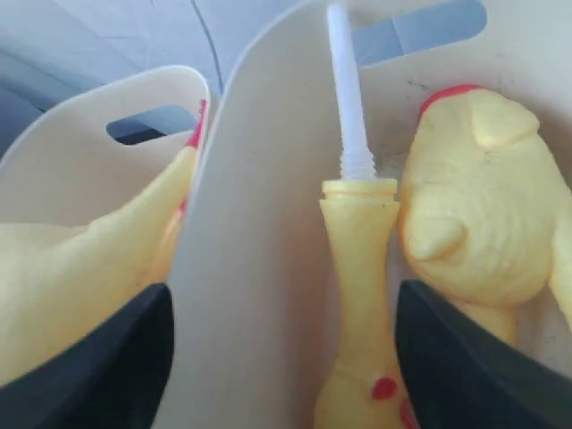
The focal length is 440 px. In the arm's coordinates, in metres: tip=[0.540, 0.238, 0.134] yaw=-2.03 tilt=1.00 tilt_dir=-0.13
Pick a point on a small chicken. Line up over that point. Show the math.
Small chicken: pixel (485, 221)
Spot straight below the gripper: (387, 382)
Gap right in the picture: about 0.058 m
Gap up in the picture: about 0.059 m
Picture right, in the arm's axes = (cos(yaw), sin(yaw)) = (cos(-2.03), sin(-2.03)) = (-0.443, -0.896)
Picture up, in the arm's axes = (-sin(yaw), cos(yaw)) = (0.896, -0.443)
Move = gap right * picture right + gap up * picture up = 0.058 * (-0.443, -0.896) + 0.059 * (0.896, -0.443) = (0.027, -0.078) m
Target = tip + move = (0.540, 0.238) + (0.027, -0.078) = (0.567, 0.160) m
Distance to move = sqrt(0.027^2 + (-0.078)^2) = 0.083 m
Already lined up (within 0.02 m)? 0.083 >= 0.02, so no
